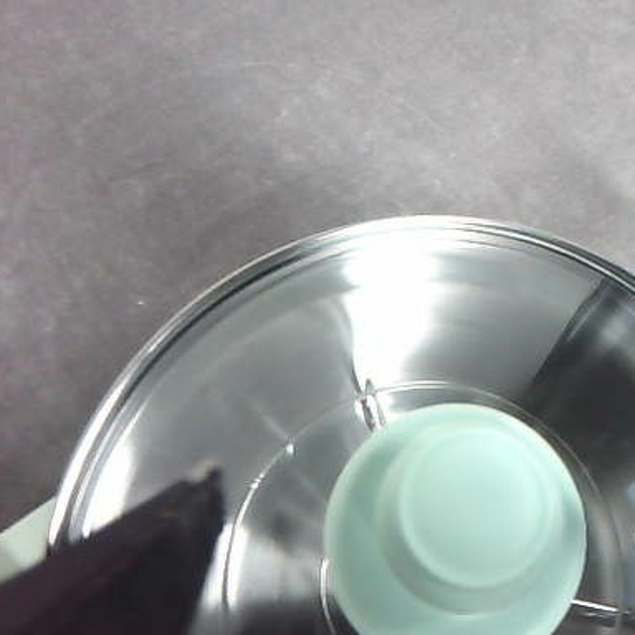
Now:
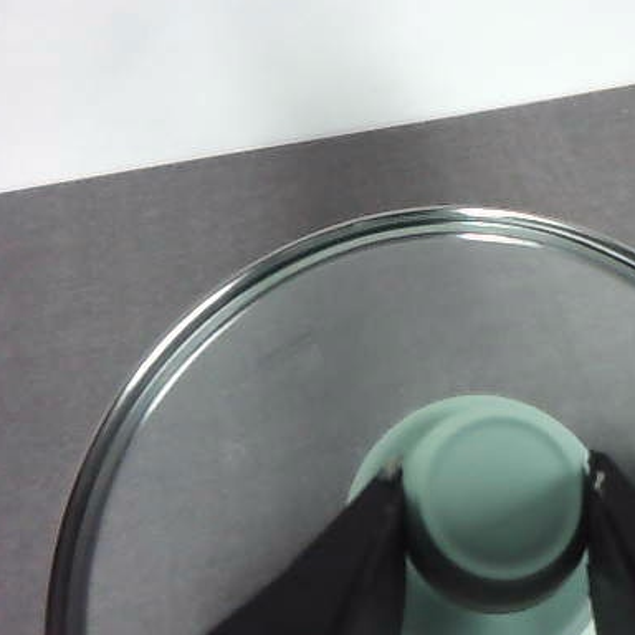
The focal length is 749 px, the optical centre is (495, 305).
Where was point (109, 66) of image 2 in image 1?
out of view
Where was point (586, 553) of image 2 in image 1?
on the gripper
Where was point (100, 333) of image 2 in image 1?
out of view
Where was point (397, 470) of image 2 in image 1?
on the gripper
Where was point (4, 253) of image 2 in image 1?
out of view
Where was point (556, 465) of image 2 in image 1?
moved
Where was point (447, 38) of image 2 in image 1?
out of view
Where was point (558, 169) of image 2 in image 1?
out of view
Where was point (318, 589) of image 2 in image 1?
on the gripper
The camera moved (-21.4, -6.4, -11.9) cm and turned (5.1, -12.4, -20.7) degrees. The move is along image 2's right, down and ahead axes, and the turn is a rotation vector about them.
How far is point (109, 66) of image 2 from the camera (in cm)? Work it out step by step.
Match in image 1: out of view, so can't triangulate
Depth ~ 41.9 cm
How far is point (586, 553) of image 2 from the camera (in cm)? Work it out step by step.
Match in image 1: it moves with the camera, so can't triangulate
Depth ~ 11.2 cm
